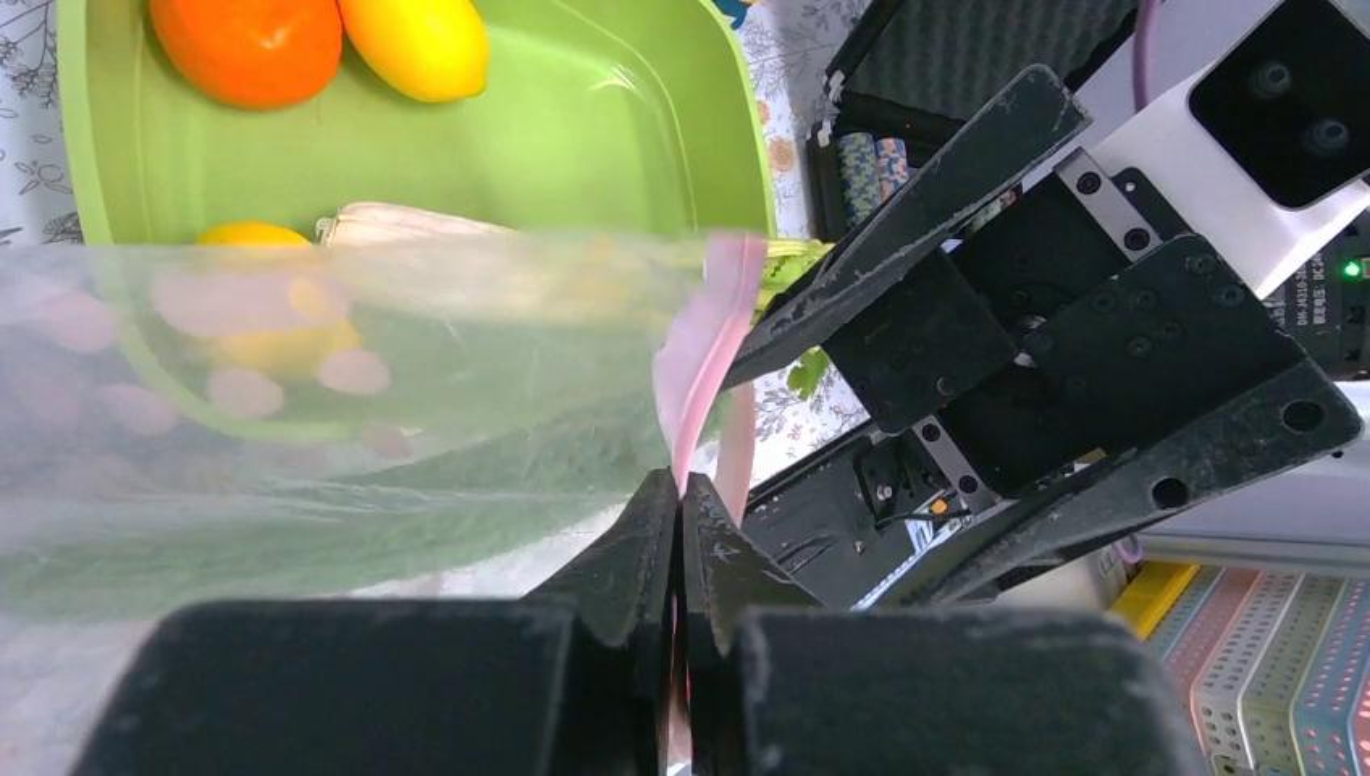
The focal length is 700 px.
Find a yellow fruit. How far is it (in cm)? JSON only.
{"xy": [420, 39], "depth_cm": 36.8}
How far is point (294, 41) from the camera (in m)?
0.336
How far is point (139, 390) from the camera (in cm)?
31.4
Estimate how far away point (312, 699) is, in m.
0.031
